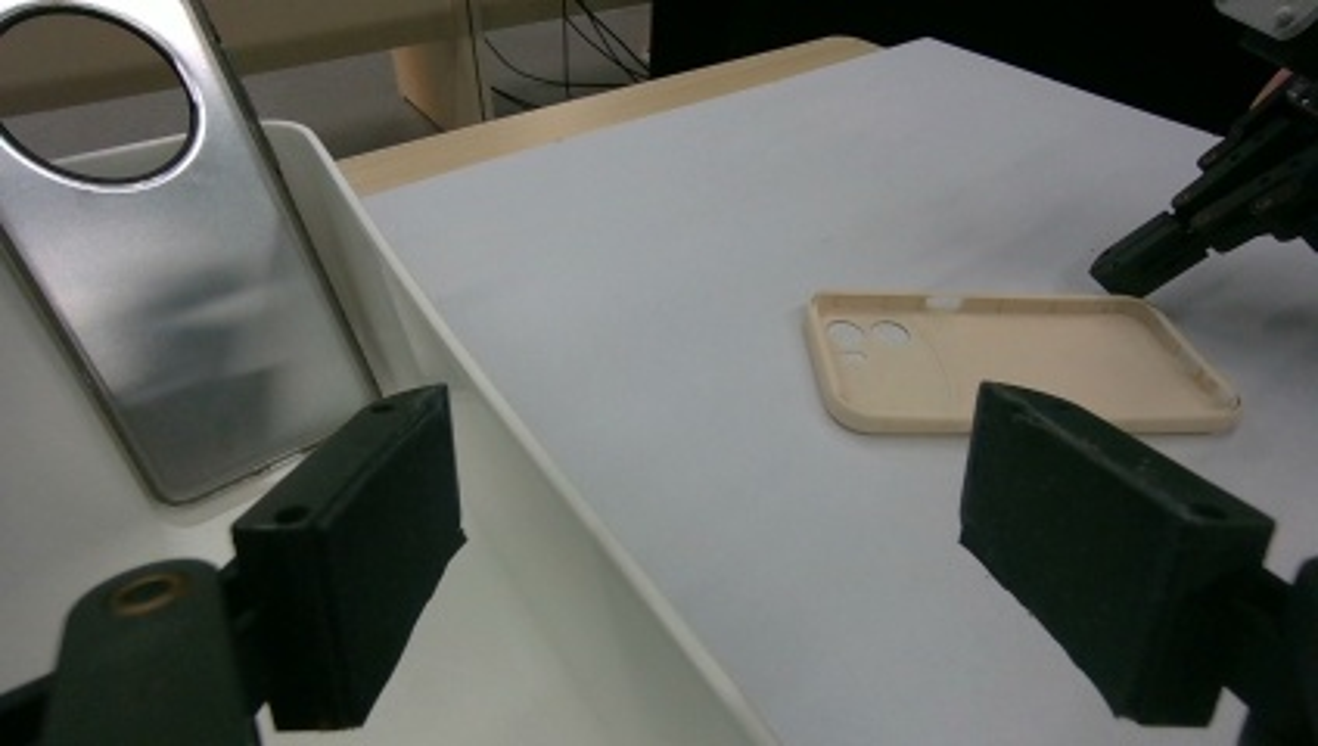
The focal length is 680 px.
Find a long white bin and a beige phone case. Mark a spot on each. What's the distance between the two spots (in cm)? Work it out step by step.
Long white bin: at (554, 660), depth ≈ 19.7 cm
Beige phone case: at (909, 349), depth ≈ 30.5 cm
Gap in the image plane ≈ 17.2 cm
Depth gap = 30.5 − 19.7 = 10.8 cm
Straight-line distance = √(gap in the image plane² + depth gap²) = √(17.2² + 10.8²) = 20.3 cm
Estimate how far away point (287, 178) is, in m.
0.242
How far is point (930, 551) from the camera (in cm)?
22.9
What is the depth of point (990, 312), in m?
0.325
